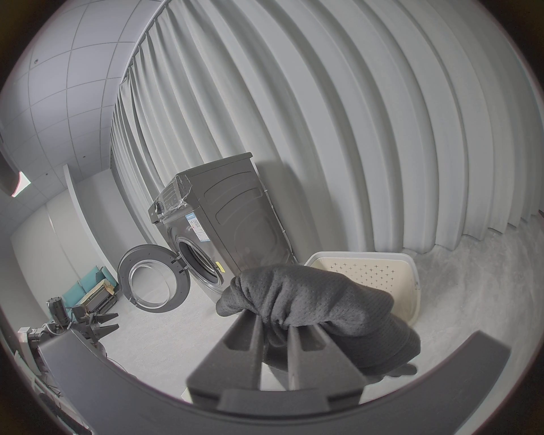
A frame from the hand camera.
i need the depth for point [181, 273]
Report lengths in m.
Close to 0.770 meters.
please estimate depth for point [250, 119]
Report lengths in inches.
28.7 inches, roughly.
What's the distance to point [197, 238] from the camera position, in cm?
Roughly 50.4 centimeters.
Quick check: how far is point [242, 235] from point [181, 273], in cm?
Estimated: 54.3 centimeters.
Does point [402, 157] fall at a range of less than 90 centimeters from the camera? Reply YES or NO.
YES.
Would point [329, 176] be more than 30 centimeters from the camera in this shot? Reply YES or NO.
YES.
